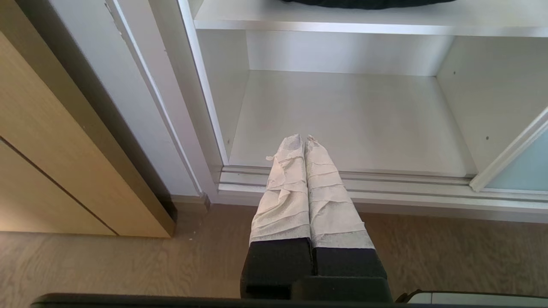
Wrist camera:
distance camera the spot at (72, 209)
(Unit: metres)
0.737 m
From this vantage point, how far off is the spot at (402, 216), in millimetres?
884 mm
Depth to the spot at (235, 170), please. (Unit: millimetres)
916 mm
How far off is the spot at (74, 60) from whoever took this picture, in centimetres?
45.5 cm
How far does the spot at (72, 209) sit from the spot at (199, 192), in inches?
13.0 in
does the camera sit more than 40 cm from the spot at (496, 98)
yes
